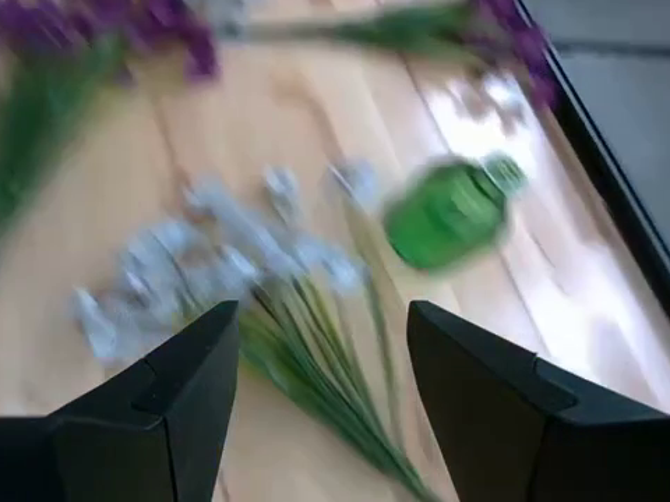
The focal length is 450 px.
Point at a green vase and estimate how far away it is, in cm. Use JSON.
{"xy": [444, 222], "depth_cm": 26.9}
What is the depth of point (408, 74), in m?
0.38
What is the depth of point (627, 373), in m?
0.32
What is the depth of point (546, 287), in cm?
33.0
